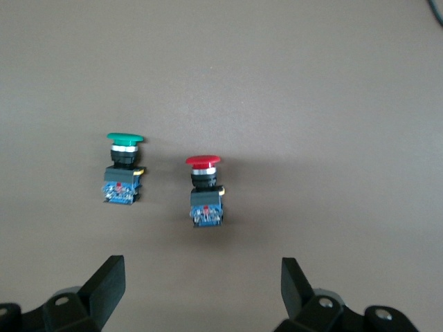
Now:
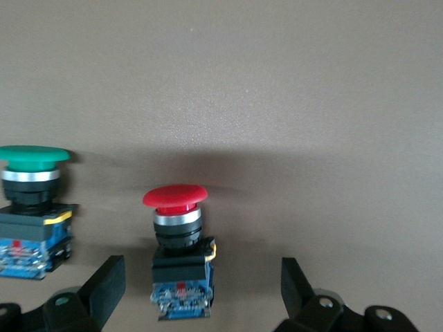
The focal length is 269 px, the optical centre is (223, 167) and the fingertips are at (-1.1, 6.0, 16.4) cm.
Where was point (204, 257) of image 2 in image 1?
[218, 192]
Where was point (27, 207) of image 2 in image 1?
[124, 165]
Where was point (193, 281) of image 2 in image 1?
[212, 205]
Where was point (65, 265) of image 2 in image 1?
[137, 202]
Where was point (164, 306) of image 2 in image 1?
[196, 219]
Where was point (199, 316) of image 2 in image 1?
[215, 225]
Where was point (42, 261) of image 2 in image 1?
[131, 194]
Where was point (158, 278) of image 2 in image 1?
[193, 203]
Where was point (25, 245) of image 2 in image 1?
[123, 185]
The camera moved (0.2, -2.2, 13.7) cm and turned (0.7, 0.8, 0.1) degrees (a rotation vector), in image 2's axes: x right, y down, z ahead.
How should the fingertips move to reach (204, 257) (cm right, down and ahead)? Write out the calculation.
Same point in image 1: (218, 192)
Lens distortion: small
Corrected for the turn = (218, 192) rotated by (-0.7, -0.8, -0.1) degrees = (214, 195)
Disparity in y = 195 − 257 = -62 px
Pixels from centre = 195 − 167 = 28 px
Depth = (focal length × move down − pixels from centre × move ahead) / disparity = (269 × (-2.2) − 28 × 13.7) / (-62) = (-591.8 − 383.6) / (-62) = -975.4 / (-62) = 15.7 cm
Right of the camera = (x − centre x) × depth / focal length = (204 − 223) × 15.7 / 269 = -1.1 cm
Down from the camera = (y − centre y) × depth / focal length = (257 − 167) × 15.7 / 269 = 5.3 cm
Offset = (right, down, depth) − fingertips = (-1.1, 5.3, 15.7) − (-1.1, 6.0, 16.4) = (0.0, -0.7, -0.7) cm
Is that point where the fingertips would close? yes
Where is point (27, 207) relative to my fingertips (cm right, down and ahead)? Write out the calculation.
Same point in image 1: (124, 165)
Lens distortion: small
Corrected for the turn = (124, 165) rotated by (-0.7, -0.8, -0.1) degrees = (120, 168)
Disparity in x = 120 − 27 = 93 px
Pixels from centre = 120 − 223 = -103 px
Depth = (focal length × move right − pixels from centre × move ahead) / disparity = (269 × 0.2 − (-103) × 13.7) / 93 = (53.8 − (-1411.1)) / 93 = 1464.9 / 93 = 15.8 cm
Right of the camera ≈ -11.7 cm
Down from the camera ≈ 2.4 cm
Offset = (right, down, depth) − fingertips = (-11.7, 2.4, 15.8) − (-1.1, 6.0, 16.4) = (-10.6, -3.6, -0.6) cm
Is that point where the fingertips would close? no
